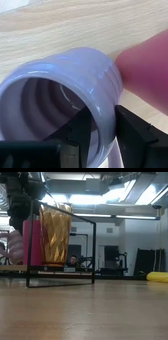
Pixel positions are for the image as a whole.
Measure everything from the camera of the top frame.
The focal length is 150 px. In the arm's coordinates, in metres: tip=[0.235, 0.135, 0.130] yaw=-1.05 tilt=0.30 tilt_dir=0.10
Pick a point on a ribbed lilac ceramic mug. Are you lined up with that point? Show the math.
Ribbed lilac ceramic mug: pixel (55, 105)
Spot straight below the gripper: (103, 112)
Offset right in the image ≈ -0.039 m
Offset up in the image ≈ -0.003 m
Image right, in the arm's axes = (cos(yaw), sin(yaw)) = (cos(-1.05), sin(-1.05)) = (0.498, -0.867)
Image up, in the arm's axes = (-sin(yaw), cos(yaw)) = (0.867, 0.498)
Move = offset right × image right + offset up × image up = -0.039 × (0.498, -0.867) + (-0.003) × (0.867, 0.498) = (-0.022, 0.032) m
Goal = tip + move = (0.235, 0.135) + (-0.022, 0.032) = (0.213, 0.167) m
Distance to move = √((-0.022)² + 0.032²) = 0.039 m
Lined up (within 0.02 m)? 0.039 ≥ 0.02, so no
